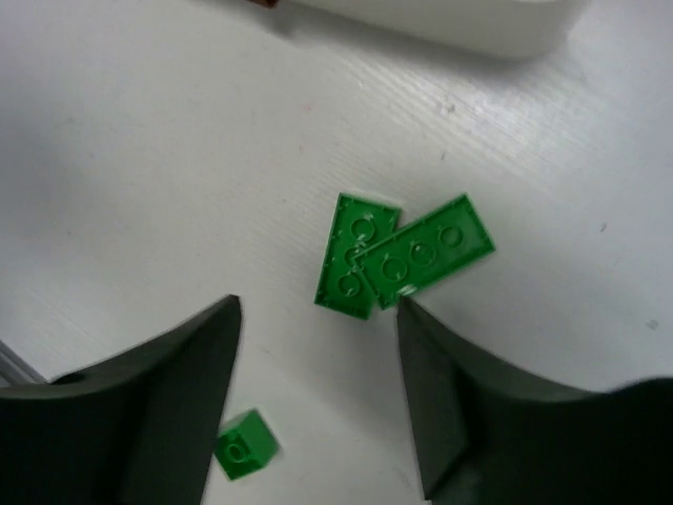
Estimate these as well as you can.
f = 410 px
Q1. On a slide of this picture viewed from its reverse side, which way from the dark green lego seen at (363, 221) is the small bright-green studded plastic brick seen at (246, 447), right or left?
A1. right

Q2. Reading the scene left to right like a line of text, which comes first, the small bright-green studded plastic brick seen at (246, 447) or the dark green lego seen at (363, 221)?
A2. the small bright-green studded plastic brick

